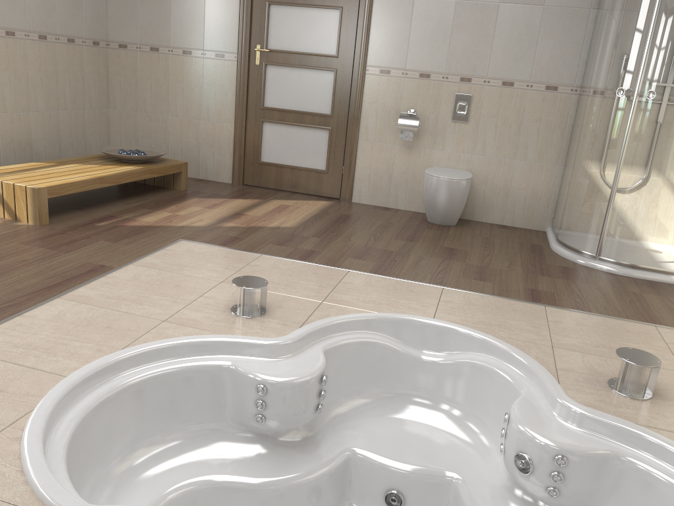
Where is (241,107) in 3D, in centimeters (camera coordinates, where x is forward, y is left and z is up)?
(481, 78, 120)

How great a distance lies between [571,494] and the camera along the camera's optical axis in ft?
6.10

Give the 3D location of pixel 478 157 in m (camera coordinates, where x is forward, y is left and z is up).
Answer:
(4.42, -1.07, 0.73)

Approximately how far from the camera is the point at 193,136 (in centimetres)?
501

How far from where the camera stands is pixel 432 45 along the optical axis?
14.1 ft

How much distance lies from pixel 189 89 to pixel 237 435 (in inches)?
138

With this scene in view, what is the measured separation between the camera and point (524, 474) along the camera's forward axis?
1919mm

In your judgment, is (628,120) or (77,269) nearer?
(77,269)

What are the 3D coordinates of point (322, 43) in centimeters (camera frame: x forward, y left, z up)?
(454, 11, 163)

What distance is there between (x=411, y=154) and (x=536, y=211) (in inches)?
40.8

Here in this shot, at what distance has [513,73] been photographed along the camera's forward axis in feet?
13.8

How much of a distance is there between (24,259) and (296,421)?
5.28ft

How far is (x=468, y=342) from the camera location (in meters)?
2.44

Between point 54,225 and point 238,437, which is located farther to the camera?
point 54,225

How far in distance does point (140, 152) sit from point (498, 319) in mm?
2982

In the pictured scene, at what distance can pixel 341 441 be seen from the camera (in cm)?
231

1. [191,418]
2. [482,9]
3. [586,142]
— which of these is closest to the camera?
[191,418]

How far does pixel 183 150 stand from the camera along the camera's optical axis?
5.07 meters

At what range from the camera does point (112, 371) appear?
194cm

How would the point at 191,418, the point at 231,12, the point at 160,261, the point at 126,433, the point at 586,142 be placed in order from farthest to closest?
1. the point at 231,12
2. the point at 586,142
3. the point at 160,261
4. the point at 191,418
5. the point at 126,433

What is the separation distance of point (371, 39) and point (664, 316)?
9.20 feet

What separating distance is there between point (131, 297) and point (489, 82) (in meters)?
3.03

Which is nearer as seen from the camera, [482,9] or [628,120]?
[628,120]
